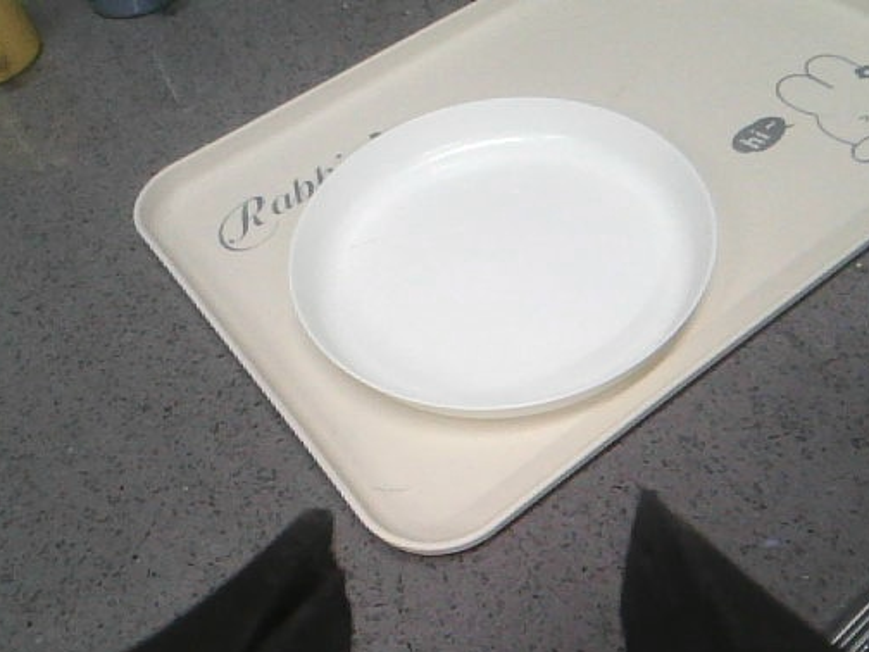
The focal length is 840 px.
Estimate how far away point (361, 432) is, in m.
0.334
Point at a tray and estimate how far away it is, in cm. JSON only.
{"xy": [773, 90], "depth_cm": 42.4}
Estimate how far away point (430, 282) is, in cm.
37.3
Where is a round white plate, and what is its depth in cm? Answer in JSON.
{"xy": [504, 250], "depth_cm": 37.9}
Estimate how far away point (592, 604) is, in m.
0.282
